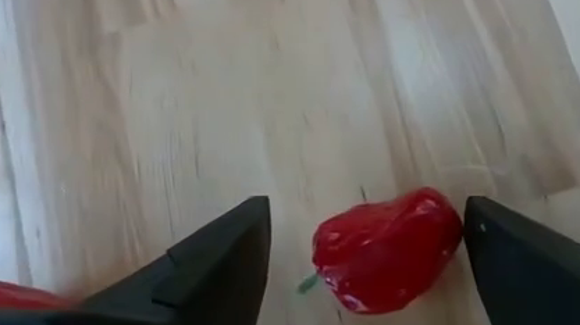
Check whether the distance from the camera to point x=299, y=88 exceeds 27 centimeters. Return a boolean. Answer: false
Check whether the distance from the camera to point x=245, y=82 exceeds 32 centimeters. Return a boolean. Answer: false
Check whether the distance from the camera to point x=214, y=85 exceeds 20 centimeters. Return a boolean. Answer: false
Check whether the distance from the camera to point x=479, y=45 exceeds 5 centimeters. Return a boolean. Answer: true
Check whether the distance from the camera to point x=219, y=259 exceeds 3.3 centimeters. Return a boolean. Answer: true
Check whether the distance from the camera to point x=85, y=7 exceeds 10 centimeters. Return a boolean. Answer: true
